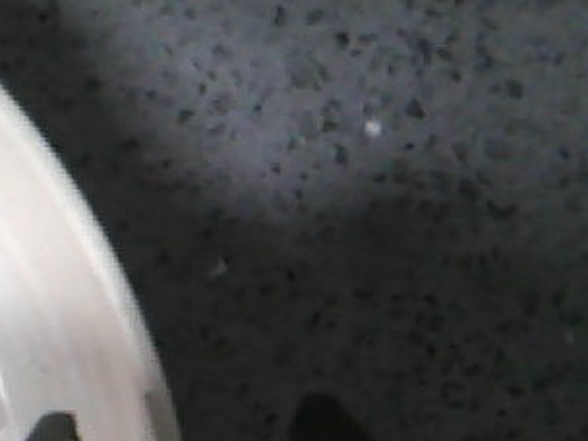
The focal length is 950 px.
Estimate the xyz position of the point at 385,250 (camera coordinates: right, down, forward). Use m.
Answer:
(0.014, 0.005, 0.146)

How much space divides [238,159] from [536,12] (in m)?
0.048

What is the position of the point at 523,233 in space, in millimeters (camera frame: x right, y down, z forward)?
(33, 2, 146)

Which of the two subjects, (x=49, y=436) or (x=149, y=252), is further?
(x=149, y=252)

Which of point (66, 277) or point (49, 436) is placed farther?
point (66, 277)

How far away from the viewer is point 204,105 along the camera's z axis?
0.145 m

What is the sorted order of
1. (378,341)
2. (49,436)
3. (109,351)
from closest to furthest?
1. (49,436)
2. (109,351)
3. (378,341)

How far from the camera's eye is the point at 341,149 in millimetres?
145

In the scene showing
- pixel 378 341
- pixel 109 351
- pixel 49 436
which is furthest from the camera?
pixel 378 341

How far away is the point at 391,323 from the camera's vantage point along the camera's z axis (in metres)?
0.147

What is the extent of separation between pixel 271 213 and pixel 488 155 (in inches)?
1.30

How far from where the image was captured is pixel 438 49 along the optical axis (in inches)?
5.69

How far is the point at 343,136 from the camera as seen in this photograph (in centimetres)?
14.5

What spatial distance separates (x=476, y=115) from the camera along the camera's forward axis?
145mm

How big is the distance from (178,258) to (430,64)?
0.048 m

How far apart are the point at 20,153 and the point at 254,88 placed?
4.0 centimetres

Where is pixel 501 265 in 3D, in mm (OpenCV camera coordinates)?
(30, 7, 146)

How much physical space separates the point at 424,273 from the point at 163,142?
0.145ft

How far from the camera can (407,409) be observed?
14.8 cm

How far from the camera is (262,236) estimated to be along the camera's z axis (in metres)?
0.146

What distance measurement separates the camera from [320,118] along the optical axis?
0.145 meters
